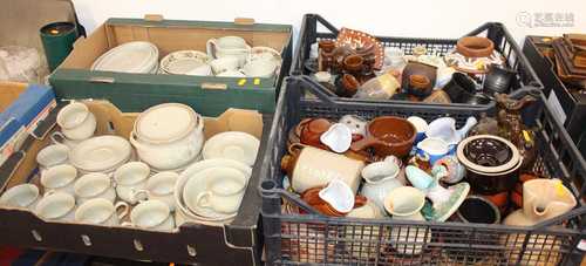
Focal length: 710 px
Q1. depth of the black plastic crate at (408, 45)
In m, please. Number only.
A1. 2.10

Q2. Checking: how far is the tureen lid at (165, 123) from my camera right now (m)? Number only.
A2. 1.78

Q3. What is the range offset of the cardboard box at (171, 84) behind the surface at (20, 216) (m)? Number only.
A3. 0.25

